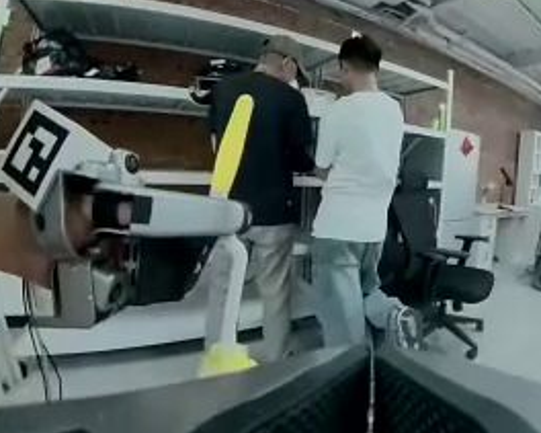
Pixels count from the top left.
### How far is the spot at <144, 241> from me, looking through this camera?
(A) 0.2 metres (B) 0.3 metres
B

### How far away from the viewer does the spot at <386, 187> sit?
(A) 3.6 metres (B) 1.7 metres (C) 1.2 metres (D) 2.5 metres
C

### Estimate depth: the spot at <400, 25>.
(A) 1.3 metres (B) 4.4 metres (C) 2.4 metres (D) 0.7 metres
C

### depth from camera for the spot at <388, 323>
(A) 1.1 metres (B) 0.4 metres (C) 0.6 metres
A

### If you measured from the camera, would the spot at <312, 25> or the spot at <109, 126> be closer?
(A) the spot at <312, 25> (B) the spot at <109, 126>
B

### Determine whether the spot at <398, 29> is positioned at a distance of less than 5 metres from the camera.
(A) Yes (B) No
A

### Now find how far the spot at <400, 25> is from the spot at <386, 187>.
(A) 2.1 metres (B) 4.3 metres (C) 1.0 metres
A

